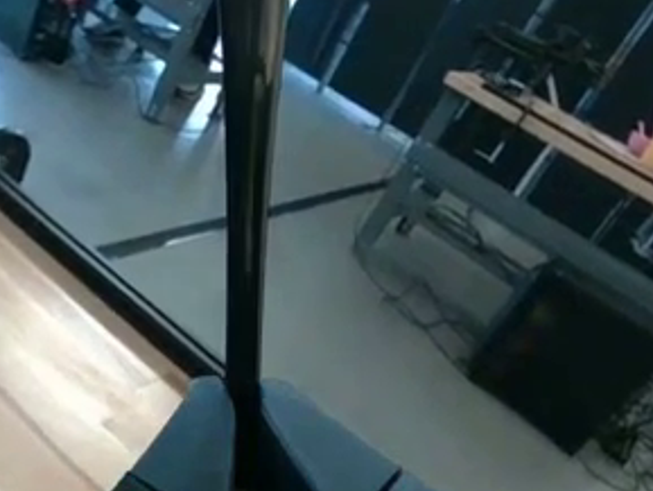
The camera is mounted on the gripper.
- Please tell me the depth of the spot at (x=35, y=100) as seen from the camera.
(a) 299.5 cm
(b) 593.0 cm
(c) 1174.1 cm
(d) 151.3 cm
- a
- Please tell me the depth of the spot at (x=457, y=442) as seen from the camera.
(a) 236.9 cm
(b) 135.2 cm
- a
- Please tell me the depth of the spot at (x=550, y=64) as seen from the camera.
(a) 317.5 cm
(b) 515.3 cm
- a
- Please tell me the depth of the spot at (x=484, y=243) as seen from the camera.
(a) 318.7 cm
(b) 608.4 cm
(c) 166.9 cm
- a
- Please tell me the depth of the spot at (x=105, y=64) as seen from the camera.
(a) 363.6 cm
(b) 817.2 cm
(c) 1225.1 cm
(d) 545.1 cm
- a
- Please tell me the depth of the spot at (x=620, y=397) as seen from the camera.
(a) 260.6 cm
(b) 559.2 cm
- a
